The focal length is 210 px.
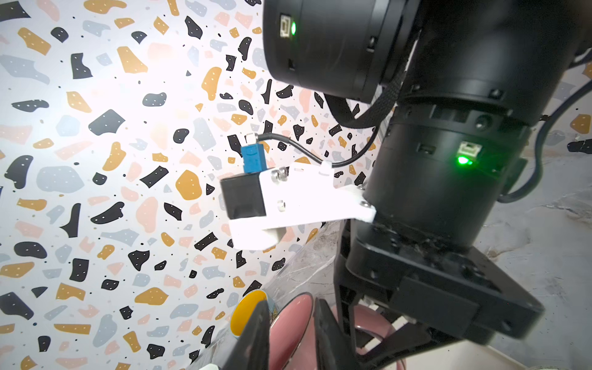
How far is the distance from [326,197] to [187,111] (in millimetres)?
487

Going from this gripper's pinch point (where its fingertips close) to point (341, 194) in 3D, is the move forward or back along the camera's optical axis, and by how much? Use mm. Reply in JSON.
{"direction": "forward", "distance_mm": 24}

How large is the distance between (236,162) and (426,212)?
0.51 metres

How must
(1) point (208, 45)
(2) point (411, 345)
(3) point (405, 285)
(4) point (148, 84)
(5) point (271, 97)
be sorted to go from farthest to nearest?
(5) point (271, 97) > (1) point (208, 45) > (4) point (148, 84) > (2) point (411, 345) > (3) point (405, 285)

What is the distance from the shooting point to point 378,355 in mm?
130

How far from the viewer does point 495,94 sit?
0.257 ft

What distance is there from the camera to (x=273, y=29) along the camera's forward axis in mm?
95

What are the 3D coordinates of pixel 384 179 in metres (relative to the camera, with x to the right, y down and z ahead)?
(0.047, -0.007, 0.105)

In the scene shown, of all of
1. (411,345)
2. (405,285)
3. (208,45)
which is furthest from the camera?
(208,45)

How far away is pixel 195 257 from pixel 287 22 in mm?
536

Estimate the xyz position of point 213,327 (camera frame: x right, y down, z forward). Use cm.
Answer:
(-21.2, 33.2, 55.6)

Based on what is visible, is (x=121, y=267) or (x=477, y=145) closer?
(x=477, y=145)

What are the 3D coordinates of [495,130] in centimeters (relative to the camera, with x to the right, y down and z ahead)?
(7.9, -2.3, 8.1)

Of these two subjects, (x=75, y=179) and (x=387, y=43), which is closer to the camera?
(x=387, y=43)

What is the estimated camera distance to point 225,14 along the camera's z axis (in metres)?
0.51

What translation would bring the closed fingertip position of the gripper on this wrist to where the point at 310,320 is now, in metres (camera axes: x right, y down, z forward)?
(0.019, 0.063, 0.106)

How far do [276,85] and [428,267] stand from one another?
1.954 ft

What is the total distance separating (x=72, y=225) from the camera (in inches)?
15.89

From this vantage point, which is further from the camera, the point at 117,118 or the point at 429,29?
the point at 117,118

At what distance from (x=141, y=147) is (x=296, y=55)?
0.48 metres

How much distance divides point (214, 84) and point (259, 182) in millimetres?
484

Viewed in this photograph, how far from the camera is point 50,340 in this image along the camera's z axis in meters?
0.40

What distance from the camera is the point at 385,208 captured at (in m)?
0.10

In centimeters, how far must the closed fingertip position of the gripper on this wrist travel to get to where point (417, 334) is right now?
7.4

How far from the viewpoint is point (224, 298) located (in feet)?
1.85

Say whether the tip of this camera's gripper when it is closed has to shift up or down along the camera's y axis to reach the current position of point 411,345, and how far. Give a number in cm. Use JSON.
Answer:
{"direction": "down", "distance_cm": 2.6}

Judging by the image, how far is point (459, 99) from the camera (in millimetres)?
83
